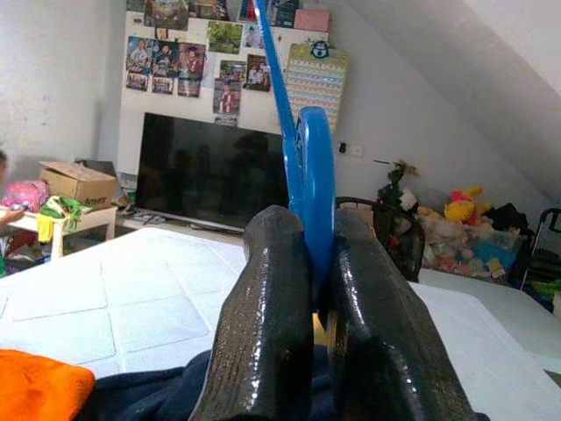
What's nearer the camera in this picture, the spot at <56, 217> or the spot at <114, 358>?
The spot at <114, 358>, it seems.

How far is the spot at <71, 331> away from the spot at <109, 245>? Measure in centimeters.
I get 31.3 centimeters.

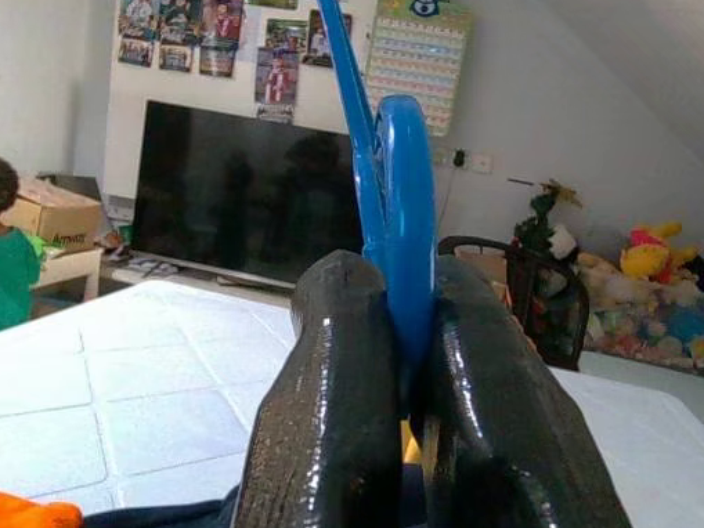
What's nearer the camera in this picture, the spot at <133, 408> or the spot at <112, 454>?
The spot at <112, 454>, it seems.

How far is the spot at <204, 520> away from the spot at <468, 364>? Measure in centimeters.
I get 23.6 centimeters.

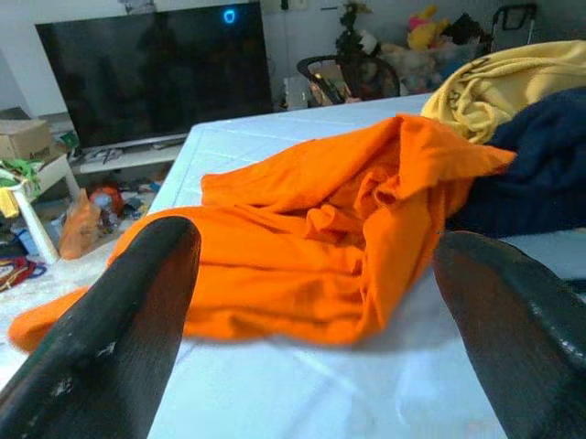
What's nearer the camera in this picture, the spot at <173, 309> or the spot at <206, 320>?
The spot at <173, 309>, it seems.

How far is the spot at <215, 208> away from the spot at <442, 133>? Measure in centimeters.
I get 19.9 centimeters.

